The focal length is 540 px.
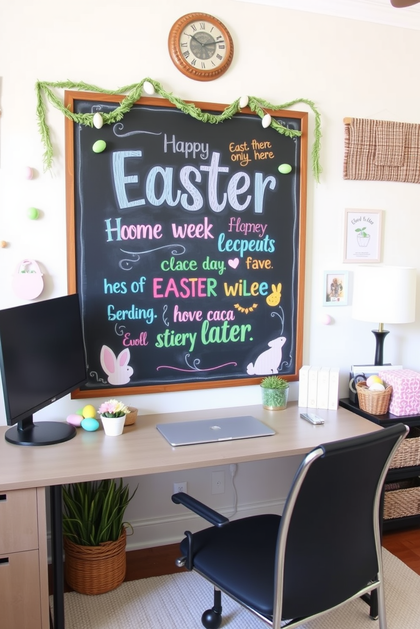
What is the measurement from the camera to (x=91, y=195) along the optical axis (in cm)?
226

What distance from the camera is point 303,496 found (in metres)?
1.43

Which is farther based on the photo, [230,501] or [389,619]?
[230,501]

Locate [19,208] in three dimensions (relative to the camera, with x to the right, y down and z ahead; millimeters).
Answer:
(-769, -428, 2188)

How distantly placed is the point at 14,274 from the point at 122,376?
625mm

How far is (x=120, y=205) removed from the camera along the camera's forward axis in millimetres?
2303

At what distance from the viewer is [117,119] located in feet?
7.37

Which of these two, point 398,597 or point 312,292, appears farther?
point 312,292

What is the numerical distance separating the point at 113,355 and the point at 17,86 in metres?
1.15

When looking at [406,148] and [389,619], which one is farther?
[406,148]

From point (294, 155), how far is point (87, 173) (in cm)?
96

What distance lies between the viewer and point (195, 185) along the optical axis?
241cm

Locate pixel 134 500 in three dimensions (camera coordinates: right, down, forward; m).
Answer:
(-0.35, 0.86, 2.50)

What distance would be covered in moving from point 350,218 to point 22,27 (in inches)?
65.3

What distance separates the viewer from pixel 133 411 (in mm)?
2221

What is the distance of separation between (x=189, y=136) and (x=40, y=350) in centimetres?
112

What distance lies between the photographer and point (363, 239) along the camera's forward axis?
2703mm

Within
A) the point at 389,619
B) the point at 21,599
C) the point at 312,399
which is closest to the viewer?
the point at 21,599

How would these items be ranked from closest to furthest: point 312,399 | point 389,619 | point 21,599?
1. point 21,599
2. point 389,619
3. point 312,399

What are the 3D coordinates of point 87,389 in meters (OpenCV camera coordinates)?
(-0.53, 0.32, 2.33)

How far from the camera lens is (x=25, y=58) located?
2135mm

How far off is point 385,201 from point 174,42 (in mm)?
1274

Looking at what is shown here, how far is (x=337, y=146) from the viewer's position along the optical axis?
8.64 ft
